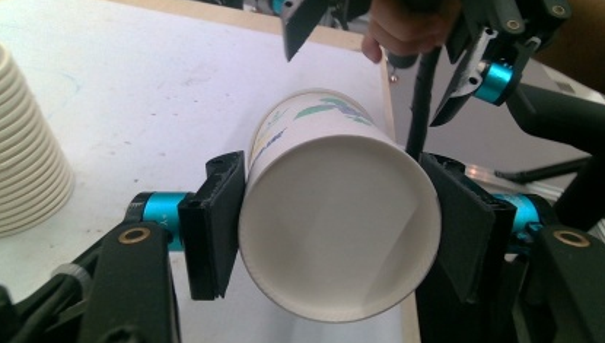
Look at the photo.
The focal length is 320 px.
### Taking point (293, 260) as the closer one, how much farther is point (9, 135), in cm?
8.3cm

### Taking point (70, 41) as the closer one, how much farther is point (494, 133), in cm?
101.4cm

### Taking point (197, 292) as the closer one, how much farther is point (220, 35), in cm?
34.8cm

### What's the distance from my viewpoint to point (73, 34), in cm?
37.3cm

### From point (494, 133), how far is point (293, 260), in cm?
155.4cm

### Distance, point (220, 35) to point (9, 135), in cm?
31.1cm

### Between point (70, 41) and point (73, 34), what's the distance, in cm?
2.0cm

